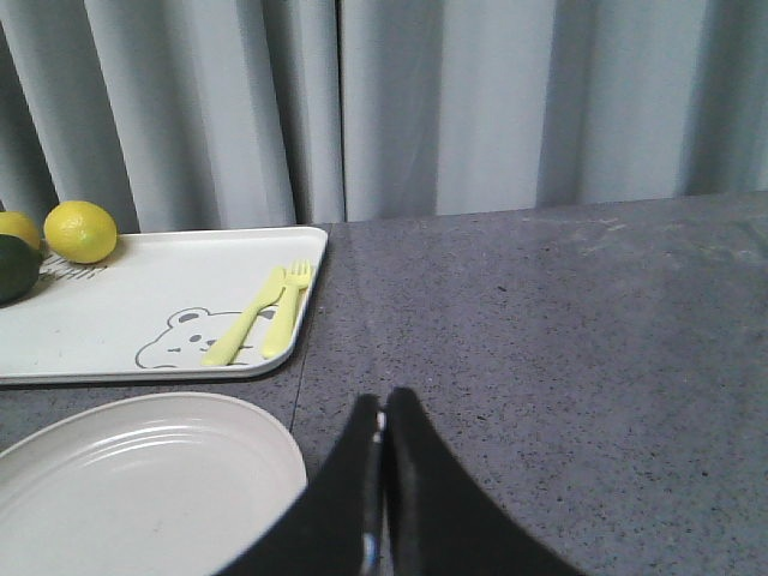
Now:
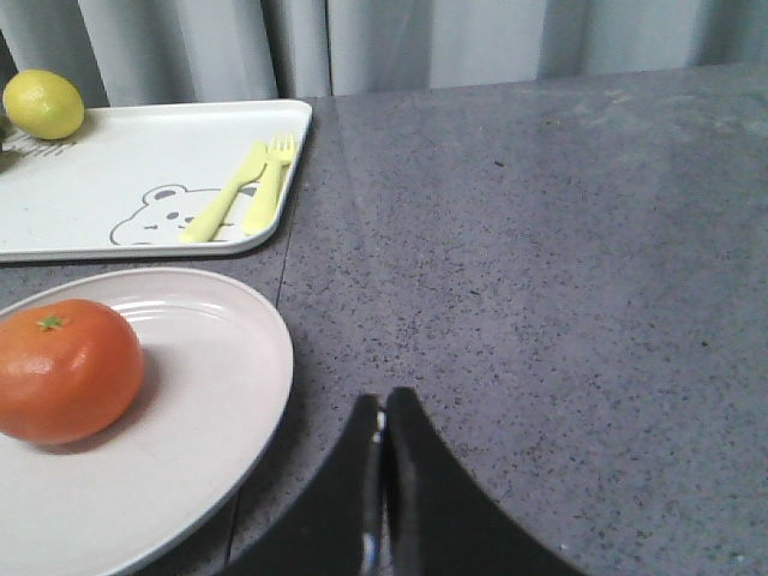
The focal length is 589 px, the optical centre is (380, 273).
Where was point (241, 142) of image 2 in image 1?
[261, 266]
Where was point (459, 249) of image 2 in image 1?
[465, 372]
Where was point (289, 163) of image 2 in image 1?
[306, 287]
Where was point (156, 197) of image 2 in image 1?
[180, 320]
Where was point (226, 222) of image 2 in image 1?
[245, 345]
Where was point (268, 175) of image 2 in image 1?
[286, 299]
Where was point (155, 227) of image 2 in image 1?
[178, 350]
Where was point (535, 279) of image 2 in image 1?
[540, 404]
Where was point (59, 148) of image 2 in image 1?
[91, 271]
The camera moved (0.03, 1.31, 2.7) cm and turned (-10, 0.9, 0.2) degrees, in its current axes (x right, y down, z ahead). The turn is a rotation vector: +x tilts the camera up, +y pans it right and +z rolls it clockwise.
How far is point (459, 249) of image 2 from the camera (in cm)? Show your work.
Match in image 1: (465, 372)
Lens distortion: small
With the camera's turn undone = (465, 372) rotated by (10, -0.9, -0.2) degrees = (455, 268)
Shift in y = 268 - 249 = 19 px
Pixels from centre = 268 - 273 = -5 px
Depth = (focal length · move down - pixels from centre · move ahead) / shift = (589 · 1.31 - (-5) · 2.7) / 19 = (771.59 - (-13.5)) / 19 = 785.09 / 19 = 41.3 cm
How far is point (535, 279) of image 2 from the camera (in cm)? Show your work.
Match in image 1: (540, 404)
Lens distortion: small
With the camera's turn undone = (540, 404) rotated by (10, -0.9, -0.2) degrees = (527, 298)
Shift in y = 298 - 279 = 19 px
Pixels from centre = 298 - 273 = 25 px
Depth = (focal length · move down - pixels from centre · move ahead) / shift = (589 · 1.31 - 25 · 2.7) / 19 = (771.59 - 67.5) / 19 = 704.09 / 19 = 37.1 cm
